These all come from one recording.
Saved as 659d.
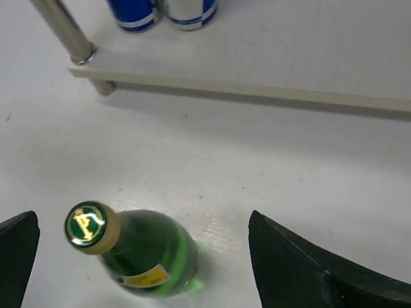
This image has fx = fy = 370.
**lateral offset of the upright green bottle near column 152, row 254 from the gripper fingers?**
0.003 metres to the right.

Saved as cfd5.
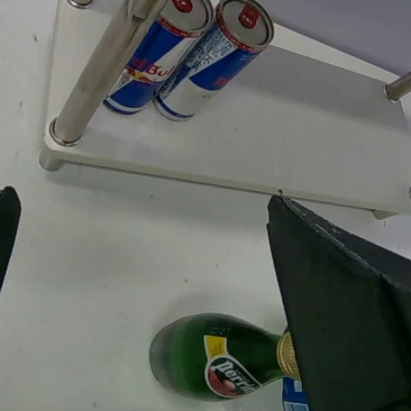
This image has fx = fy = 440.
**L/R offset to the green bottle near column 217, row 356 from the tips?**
0.049 metres to the right.

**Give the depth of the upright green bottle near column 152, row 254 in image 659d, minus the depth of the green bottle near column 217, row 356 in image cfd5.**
-0.086 metres.

